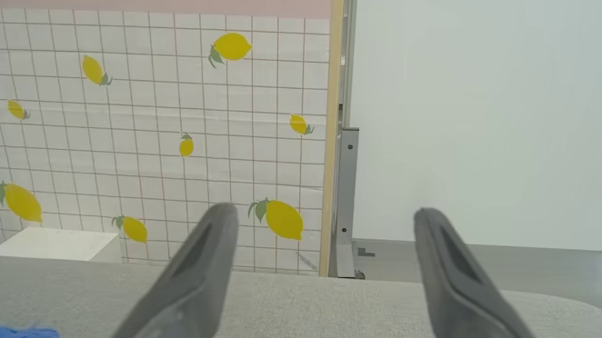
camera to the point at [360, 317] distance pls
Somewhere near 39.6 cm.
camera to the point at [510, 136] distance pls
Somewhere near 101.0 cm.
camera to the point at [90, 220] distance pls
Somewhere near 100.1 cm.
